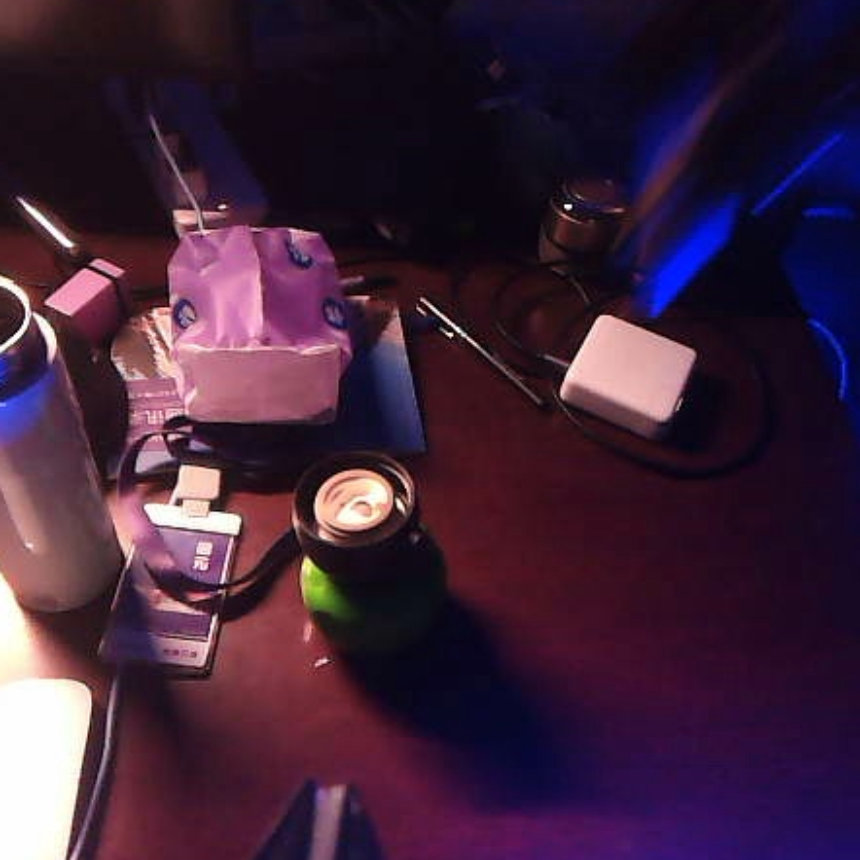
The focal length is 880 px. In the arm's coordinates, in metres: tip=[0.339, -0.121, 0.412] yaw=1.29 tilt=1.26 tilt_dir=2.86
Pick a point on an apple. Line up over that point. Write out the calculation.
Apple: pixel (374, 604)
Going straight down, the gripper lands: below the picture
Error right in the picture: about -0.006 m
Error up in the picture: about 0.215 m
Picture right, in the arm's axes = (cos(yaw), sin(yaw)) = (cos(1.29), sin(1.29)) = (0.277, 0.961)
Picture up, in the arm's axes = (-sin(yaw), cos(yaw)) = (-0.961, 0.277)
Move = error right * picture right + error up * picture up = -0.006 * (0.277, 0.961) + 0.215 * (-0.961, 0.277) = (-0.208, 0.054) m
Target = tip + move = (0.339, -0.121) + (-0.208, 0.054) = (0.131, -0.067) m
Length of the move = sqrt((-0.208)^2 + 0.054^2) = 0.215 m
Lined up already (within 0.02 m)? 0.215 >= 0.02, so no
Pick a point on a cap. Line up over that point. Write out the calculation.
Cap: pixel (353, 512)
Going straight down, the gripper lands: below the picture
Error right in the picture: about -0.017 m
Error up in the picture: about 0.236 m
Picture right, in the arm's axes = (cos(yaw), sin(yaw)) = (cos(1.29), sin(1.29)) = (0.277, 0.961)
Picture up, in the arm's axes = (-sin(yaw), cos(yaw)) = (-0.961, 0.277)
Move = error right * picture right + error up * picture up = -0.017 * (0.277, 0.961) + 0.236 * (-0.961, 0.277) = (-0.232, 0.049) m
Target = tip + move = (0.339, -0.121) + (-0.232, 0.049) = (0.107, -0.072) m
Length of the move = sqrt((-0.232)^2 + 0.049^2) = 0.237 m
Lined up already (within 0.02 m)? 0.237 >= 0.02, so no
